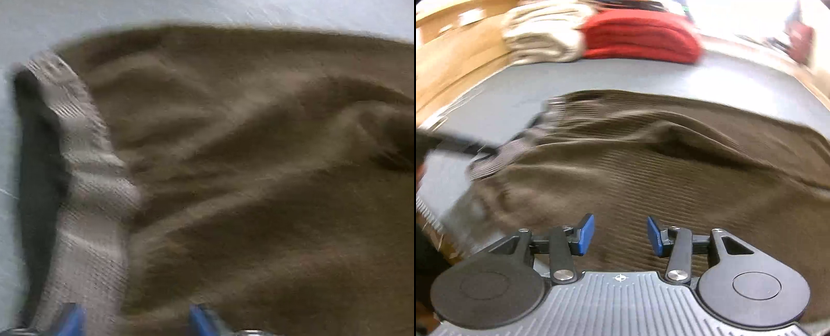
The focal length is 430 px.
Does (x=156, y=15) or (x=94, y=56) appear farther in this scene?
(x=156, y=15)

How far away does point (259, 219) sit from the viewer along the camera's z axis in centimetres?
28.7

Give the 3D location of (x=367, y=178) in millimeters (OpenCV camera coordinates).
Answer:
(133, 6, 343)

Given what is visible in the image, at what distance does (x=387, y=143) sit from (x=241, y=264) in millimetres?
192

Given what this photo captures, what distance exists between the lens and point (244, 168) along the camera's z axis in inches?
12.91

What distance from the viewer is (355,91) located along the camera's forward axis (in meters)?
0.41

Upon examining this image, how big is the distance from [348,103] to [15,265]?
32.8 centimetres

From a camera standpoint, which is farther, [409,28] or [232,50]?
[409,28]

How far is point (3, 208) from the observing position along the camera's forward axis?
0.960 ft

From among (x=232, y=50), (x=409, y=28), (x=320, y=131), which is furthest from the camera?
(x=409, y=28)

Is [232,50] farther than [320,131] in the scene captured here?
Yes

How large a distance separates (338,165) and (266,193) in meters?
0.08

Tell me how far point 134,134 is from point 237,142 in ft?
0.26

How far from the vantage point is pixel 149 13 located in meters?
0.54

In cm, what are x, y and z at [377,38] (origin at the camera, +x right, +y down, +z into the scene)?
(23.7, -17.9, 55.2)

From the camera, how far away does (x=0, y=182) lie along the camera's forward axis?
309mm

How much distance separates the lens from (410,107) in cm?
39.7

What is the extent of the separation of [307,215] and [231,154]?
0.08 metres

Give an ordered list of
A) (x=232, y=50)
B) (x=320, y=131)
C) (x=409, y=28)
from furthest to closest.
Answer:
1. (x=409, y=28)
2. (x=232, y=50)
3. (x=320, y=131)

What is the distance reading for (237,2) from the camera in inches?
23.86

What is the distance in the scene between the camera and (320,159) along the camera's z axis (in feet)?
1.14

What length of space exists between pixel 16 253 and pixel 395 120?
0.34m

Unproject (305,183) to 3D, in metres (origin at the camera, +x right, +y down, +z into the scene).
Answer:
(0.072, 0.011, 0.317)
